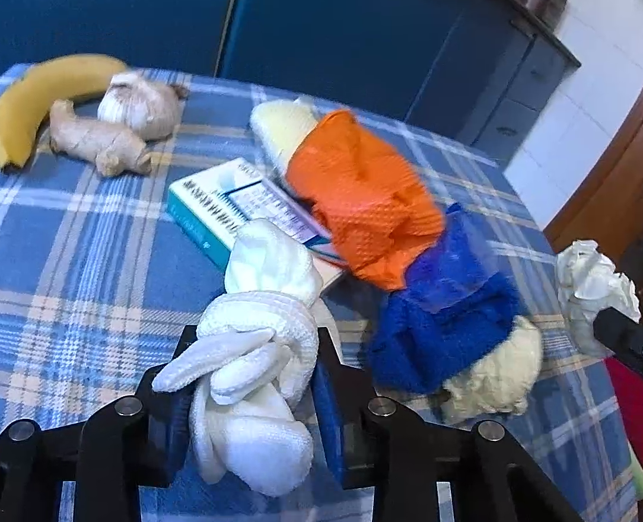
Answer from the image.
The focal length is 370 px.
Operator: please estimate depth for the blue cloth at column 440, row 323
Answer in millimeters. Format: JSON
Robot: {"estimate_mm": 152}
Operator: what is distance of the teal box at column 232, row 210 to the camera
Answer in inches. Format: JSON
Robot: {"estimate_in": 6.8}
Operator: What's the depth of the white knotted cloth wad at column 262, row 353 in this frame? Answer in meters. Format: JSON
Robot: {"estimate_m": 0.092}
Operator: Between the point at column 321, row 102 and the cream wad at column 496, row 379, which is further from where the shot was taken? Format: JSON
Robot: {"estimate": "point at column 321, row 102"}
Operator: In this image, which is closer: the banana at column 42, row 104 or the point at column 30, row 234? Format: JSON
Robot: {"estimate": "point at column 30, row 234"}
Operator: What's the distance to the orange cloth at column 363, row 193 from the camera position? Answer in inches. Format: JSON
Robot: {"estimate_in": 6.0}
